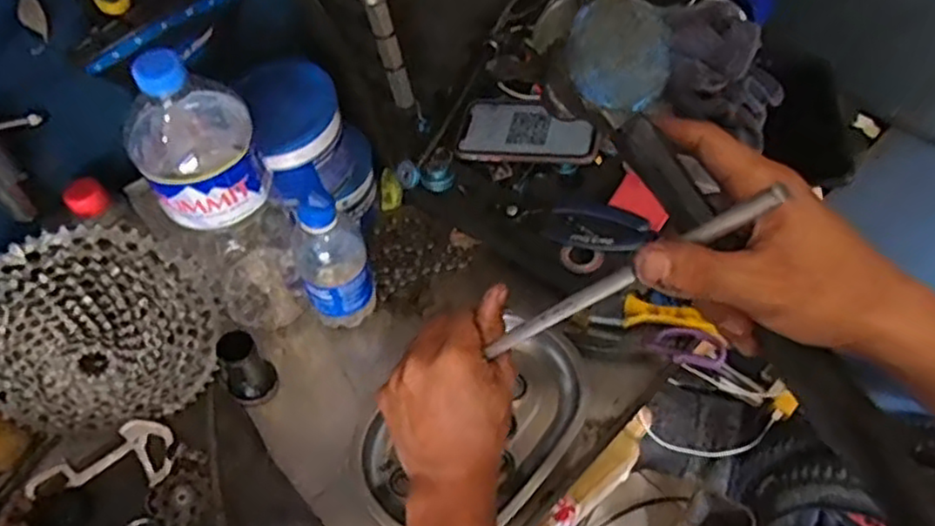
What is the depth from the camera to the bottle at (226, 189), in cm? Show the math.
Edges: (156, 48), (260, 329)
Actual size across the view ~ 24.8 cm
Apparent size = sqrt((260 - 156)**2 + (329 - 48)**2) = 300 px
Focal length ~ 700 px
Distance from the camera = focal length * actual size / apparent size = 700 * 24.8 / 300 = 57.9 cm
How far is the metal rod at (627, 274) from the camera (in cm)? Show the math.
Edges: (484, 351), (786, 191)
Actual size across the view ~ 18.0 cm
Apparent size = sqrt((786 - 484)**2 + (351 - 191)**2) = 342 px
Distance from the camera = focal length * actual size / apparent size = 700 * 18.0 / 342 = 36.8 cm
